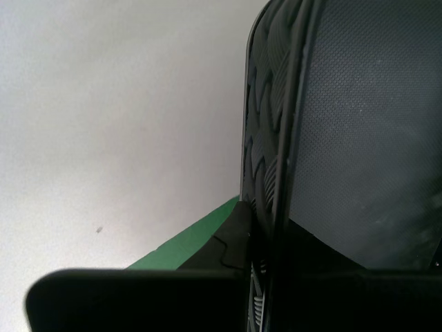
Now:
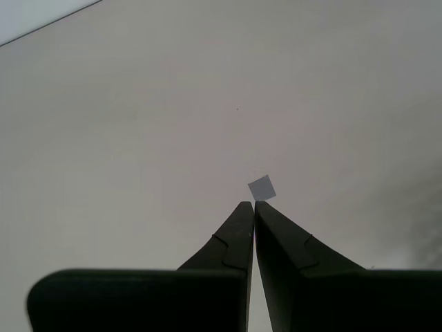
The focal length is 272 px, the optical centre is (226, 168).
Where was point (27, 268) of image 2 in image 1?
out of view
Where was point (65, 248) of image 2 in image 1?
out of view
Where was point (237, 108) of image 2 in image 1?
out of view
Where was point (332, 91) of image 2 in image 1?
out of view
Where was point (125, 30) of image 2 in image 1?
out of view
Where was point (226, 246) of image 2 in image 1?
on the gripper
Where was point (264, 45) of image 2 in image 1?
out of view
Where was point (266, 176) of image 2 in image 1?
out of view
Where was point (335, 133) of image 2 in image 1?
out of view
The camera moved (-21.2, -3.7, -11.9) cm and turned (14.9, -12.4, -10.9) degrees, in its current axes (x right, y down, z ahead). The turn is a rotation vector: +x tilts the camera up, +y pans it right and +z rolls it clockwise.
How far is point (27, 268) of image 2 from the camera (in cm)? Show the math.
In image 1: out of view, so can't triangulate
Estimated depth ≈ 31.0 cm
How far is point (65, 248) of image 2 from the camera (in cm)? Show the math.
In image 1: out of view, so can't triangulate
Estimated depth ≈ 30.8 cm
